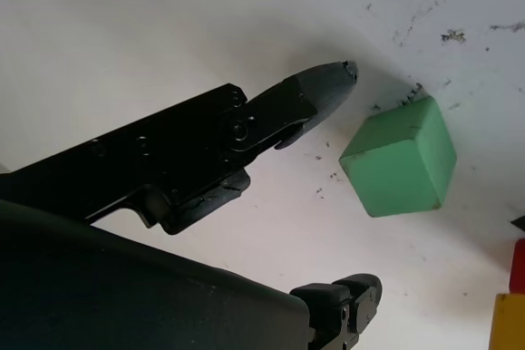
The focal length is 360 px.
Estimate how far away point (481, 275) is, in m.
0.273
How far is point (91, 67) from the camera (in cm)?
34.9
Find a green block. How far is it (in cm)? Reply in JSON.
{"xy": [397, 162], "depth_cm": 19.4}
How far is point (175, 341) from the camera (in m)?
0.063
